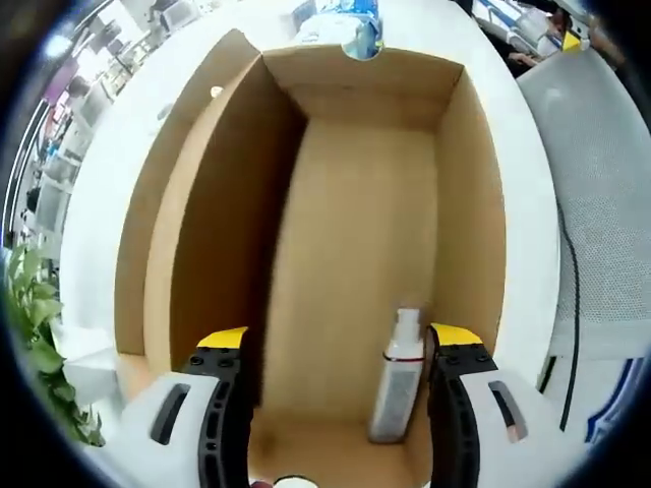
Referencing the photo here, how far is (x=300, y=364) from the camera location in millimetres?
151

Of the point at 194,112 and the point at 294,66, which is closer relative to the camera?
the point at 294,66

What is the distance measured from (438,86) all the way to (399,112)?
4.7 centimetres

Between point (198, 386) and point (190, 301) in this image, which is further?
point (190, 301)

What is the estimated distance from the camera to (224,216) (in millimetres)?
119

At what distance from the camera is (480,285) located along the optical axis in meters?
0.091

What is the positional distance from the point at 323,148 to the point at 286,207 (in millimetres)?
64

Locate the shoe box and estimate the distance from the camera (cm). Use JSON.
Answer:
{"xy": [355, 234], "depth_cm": 16.8}

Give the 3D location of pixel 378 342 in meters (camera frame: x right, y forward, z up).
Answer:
(0.034, 0.150, -0.083)

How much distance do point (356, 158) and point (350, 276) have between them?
10.1cm

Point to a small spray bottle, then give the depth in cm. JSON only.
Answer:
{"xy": [400, 377], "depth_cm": 11.7}

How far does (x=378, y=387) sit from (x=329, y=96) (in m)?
0.247

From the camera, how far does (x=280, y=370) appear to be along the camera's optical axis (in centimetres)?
15.0

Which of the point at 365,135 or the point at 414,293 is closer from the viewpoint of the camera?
the point at 414,293

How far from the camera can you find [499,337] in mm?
65

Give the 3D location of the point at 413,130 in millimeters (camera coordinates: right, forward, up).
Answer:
(77, 183, 101)

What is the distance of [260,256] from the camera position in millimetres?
164

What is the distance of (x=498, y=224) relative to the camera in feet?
0.264

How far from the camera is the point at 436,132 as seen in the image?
174 millimetres
